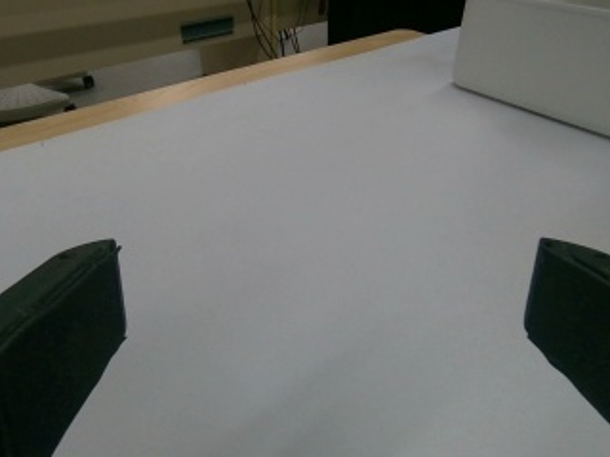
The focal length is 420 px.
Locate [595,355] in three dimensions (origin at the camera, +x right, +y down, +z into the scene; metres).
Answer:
(0.053, 0.023, 0.079)

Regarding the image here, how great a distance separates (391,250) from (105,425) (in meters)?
0.17

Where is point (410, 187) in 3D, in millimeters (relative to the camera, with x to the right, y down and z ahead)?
(76, -30, 305)

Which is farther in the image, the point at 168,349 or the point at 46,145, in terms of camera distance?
the point at 46,145

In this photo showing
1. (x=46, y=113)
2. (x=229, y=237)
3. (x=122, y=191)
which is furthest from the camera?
(x=46, y=113)

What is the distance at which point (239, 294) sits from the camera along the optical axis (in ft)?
0.72

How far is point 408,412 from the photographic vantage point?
0.572ft

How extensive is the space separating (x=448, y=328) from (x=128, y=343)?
0.511ft

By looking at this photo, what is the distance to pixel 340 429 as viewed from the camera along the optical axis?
167mm

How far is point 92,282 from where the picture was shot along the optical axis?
3.06 inches

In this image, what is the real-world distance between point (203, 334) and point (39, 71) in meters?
1.36

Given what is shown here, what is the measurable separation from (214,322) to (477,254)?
159 millimetres

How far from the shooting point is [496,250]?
255 mm

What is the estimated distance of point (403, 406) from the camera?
17.6cm

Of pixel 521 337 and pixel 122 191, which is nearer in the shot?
pixel 521 337

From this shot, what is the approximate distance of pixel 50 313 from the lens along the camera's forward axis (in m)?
0.07

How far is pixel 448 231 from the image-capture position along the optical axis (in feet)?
0.88

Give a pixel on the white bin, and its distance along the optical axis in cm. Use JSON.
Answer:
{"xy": [572, 58], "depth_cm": 36.3}
